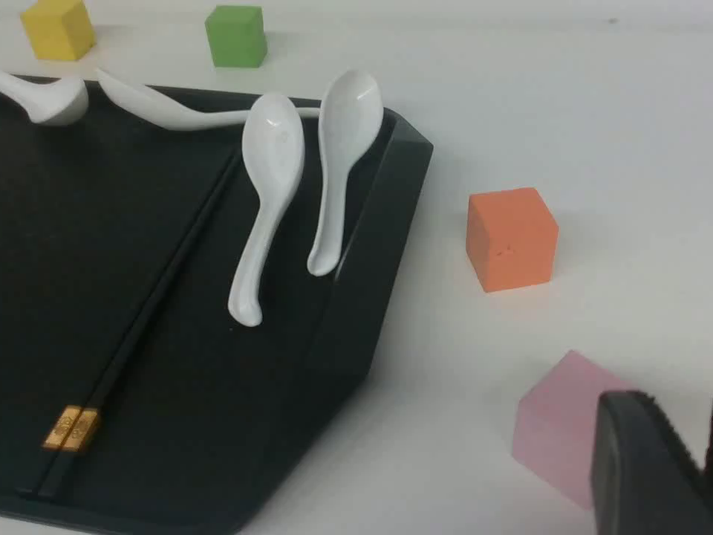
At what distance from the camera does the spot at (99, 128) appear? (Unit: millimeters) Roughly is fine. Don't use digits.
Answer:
four hundred forty-nine millimetres
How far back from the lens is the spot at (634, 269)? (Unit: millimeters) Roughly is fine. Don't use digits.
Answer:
three hundred twenty-seven millimetres
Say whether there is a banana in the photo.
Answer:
No, there is no banana in view.
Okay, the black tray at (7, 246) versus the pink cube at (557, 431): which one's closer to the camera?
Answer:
the pink cube
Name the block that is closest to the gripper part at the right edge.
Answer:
The pink block
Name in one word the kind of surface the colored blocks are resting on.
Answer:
Table
